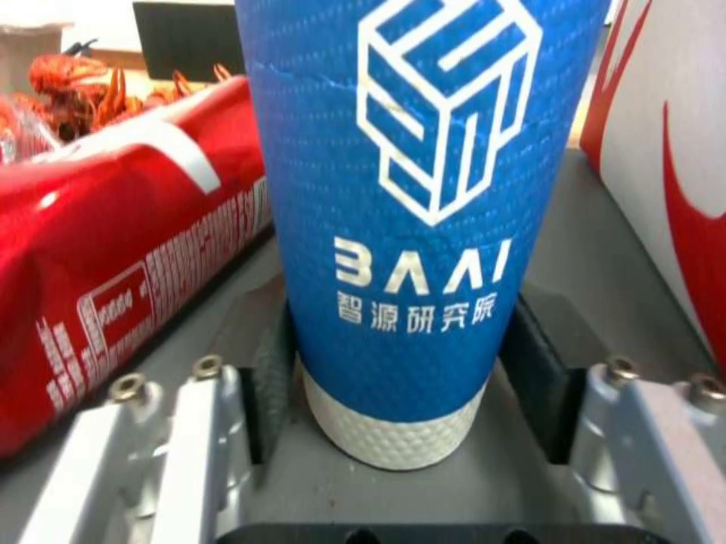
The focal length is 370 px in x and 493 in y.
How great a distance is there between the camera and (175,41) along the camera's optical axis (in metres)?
0.532

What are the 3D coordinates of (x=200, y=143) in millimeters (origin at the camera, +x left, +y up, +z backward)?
(61, 36, -137)

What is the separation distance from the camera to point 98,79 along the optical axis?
0.285 metres

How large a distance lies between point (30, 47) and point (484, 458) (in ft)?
1.418

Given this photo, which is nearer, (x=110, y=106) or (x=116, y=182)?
(x=116, y=182)

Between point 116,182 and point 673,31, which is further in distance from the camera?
point 673,31

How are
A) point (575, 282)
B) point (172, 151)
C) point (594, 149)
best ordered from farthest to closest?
1. point (594, 149)
2. point (575, 282)
3. point (172, 151)

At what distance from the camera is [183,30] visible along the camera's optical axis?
0.524m

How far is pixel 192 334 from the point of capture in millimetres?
139

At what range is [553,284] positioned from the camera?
17.6 centimetres

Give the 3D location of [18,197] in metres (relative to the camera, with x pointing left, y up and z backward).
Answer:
(0.087, 0.014, -0.092)

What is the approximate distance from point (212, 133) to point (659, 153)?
196 millimetres

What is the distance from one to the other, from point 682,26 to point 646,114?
35 millimetres

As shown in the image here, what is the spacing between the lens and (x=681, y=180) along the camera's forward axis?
0.148 m

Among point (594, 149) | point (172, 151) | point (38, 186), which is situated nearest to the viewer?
point (38, 186)

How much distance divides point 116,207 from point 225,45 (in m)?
0.488

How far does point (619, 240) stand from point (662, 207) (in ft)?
0.145

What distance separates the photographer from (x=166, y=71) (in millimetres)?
548

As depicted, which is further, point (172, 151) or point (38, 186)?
point (172, 151)

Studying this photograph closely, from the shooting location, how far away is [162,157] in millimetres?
124

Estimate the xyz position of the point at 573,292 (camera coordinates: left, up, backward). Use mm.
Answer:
(-99, -7, -173)

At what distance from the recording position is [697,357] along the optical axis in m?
0.141

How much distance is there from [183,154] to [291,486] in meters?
0.093
